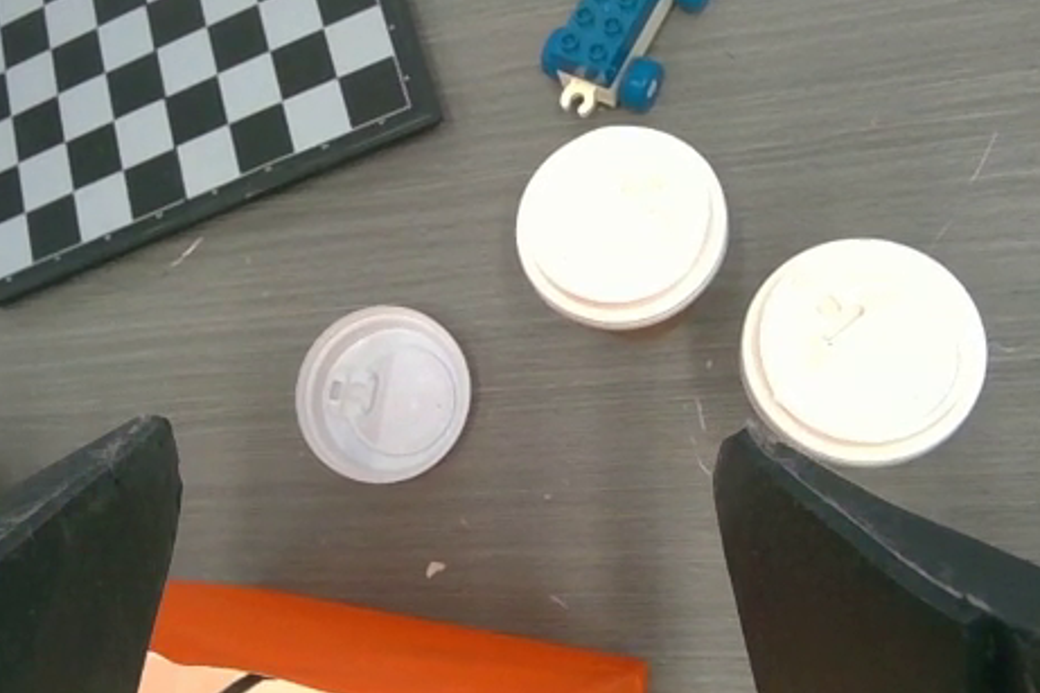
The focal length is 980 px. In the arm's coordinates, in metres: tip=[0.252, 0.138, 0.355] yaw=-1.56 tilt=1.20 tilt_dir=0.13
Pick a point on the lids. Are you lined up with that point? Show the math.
Lids: pixel (623, 224)
Spot straight below the gripper: (666, 577)
Offset right in the image ≈ 0.000 m
Offset up in the image ≈ 0.137 m
Image right, in the arm's axes = (cos(yaw), sin(yaw)) = (cos(-1.56), sin(-1.56)) = (0.011, -1.000)
Image up, in the arm's axes = (-sin(yaw), cos(yaw)) = (1.000, 0.011)
Move = offset right × image right + offset up × image up = 0.000 × (0.011, -1.000) + 0.137 × (1.000, 0.011) = (0.137, 0.002) m
New position = tip + move = (0.252, 0.138) + (0.137, 0.002) = (0.389, 0.140) m
Length of the move = √(0.137² + 0.002²) = 0.137 m
Lined up (within 0.02 m)? 0.137 ≥ 0.02, so no
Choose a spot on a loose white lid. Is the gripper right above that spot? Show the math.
Loose white lid: pixel (384, 393)
Spot straight below the gripper: (666, 577)
Offset right in the image ≈ -0.140 m
Offset up in the image ≈ 0.097 m
Image right, in the arm's axes = (cos(yaw), sin(yaw)) = (cos(-1.56), sin(-1.56)) = (0.011, -1.000)
Image up, in the arm's axes = (-sin(yaw), cos(yaw)) = (1.000, 0.011)
Move = offset right × image right + offset up × image up = -0.140 × (0.011, -1.000) + 0.097 × (1.000, 0.011) = (0.095, 0.141) m
New position = tip + move = (0.252, 0.138) + (0.095, 0.141) = (0.347, 0.279) m
Length of the move = √(0.095² + 0.141²) = 0.170 m
Lined up (within 0.02 m)? 0.170 ≥ 0.02, so no
